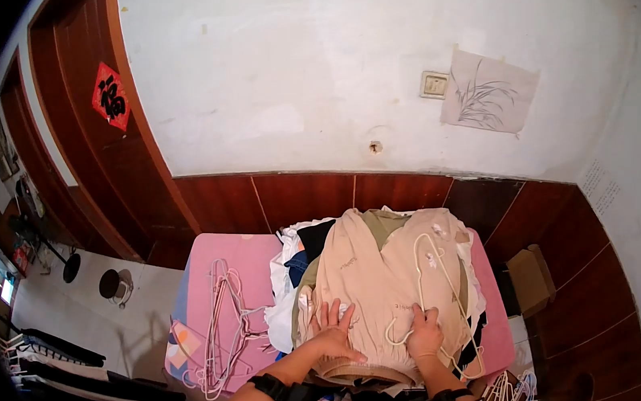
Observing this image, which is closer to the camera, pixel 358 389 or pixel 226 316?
pixel 358 389

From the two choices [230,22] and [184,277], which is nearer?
[230,22]

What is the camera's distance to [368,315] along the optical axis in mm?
514

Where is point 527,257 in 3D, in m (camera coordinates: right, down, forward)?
(1.302, 0.356, 1.125)

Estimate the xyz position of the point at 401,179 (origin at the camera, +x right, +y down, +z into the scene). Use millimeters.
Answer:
(309, -80, 906)

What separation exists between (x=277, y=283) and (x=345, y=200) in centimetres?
41.0

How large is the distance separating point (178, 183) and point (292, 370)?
3.045 ft

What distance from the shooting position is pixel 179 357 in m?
0.60

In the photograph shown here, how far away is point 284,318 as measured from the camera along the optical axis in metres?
0.59

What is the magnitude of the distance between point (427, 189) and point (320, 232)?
19.15 inches

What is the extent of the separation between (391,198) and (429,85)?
475 mm

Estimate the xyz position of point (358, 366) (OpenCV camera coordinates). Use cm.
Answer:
(7.4, 35.9, 44.5)

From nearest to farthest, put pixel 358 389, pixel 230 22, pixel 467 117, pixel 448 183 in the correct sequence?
pixel 358 389, pixel 230 22, pixel 467 117, pixel 448 183

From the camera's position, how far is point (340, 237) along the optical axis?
0.72 metres

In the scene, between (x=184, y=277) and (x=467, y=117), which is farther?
(x=184, y=277)

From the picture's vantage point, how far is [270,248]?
90.7cm

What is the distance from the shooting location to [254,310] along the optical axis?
0.72 m

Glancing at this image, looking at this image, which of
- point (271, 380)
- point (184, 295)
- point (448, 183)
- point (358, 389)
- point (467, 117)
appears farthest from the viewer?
point (448, 183)

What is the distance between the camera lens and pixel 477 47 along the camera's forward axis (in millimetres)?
521

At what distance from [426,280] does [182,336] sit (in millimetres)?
798

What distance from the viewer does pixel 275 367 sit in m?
0.36

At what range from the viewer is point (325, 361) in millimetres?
464

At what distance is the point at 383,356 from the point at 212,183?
2.919ft
